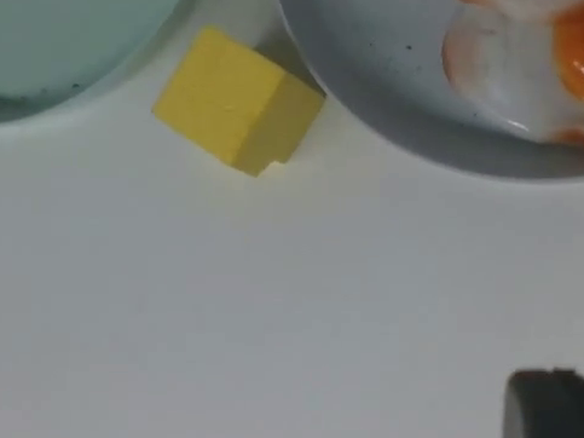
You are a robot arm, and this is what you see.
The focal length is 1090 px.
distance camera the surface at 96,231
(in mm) 390 mm
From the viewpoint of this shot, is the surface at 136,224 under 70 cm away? Yes
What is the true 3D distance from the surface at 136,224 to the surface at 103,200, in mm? 16 mm
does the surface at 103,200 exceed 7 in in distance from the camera Yes
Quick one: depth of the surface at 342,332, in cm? 35.0 cm
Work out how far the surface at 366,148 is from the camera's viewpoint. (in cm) 35.5 cm
